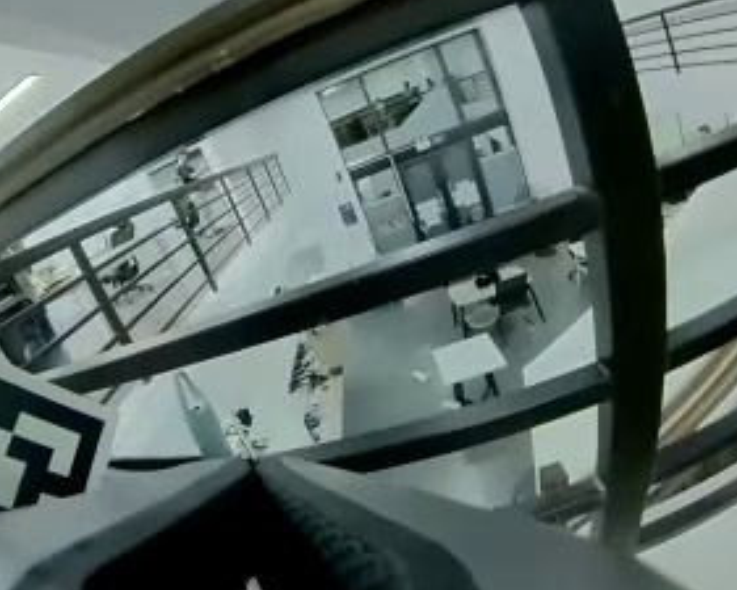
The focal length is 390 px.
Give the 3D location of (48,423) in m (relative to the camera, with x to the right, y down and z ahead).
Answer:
(-0.116, 0.052, 0.114)

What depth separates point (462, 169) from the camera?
6.37m

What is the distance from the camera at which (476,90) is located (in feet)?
19.53

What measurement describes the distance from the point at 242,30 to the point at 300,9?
0.133ft

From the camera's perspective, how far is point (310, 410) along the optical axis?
4182 mm

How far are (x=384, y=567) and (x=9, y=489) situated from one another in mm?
132

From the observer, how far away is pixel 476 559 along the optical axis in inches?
2.59

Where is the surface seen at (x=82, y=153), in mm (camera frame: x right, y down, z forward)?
(-215, -111, 240)

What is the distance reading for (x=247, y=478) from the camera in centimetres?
9.6

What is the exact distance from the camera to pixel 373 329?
628.0 centimetres

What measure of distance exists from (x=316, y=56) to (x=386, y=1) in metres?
0.06

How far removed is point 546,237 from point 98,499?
1.072 feet

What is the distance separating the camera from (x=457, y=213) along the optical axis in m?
6.61

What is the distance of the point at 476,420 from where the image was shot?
38.7 centimetres

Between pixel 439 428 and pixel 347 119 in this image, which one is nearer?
pixel 439 428

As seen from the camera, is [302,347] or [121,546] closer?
[121,546]

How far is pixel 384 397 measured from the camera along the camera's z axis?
16.628 ft

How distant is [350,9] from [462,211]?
6.67 metres

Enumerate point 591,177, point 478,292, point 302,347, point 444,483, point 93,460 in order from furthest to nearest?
point 478,292
point 302,347
point 444,483
point 591,177
point 93,460

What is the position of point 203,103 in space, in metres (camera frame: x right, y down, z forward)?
(-0.110, -0.135, 0.240)

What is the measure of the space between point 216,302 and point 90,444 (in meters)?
2.84

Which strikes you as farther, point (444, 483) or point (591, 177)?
point (444, 483)

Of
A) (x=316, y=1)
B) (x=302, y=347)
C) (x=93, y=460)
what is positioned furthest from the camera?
(x=302, y=347)
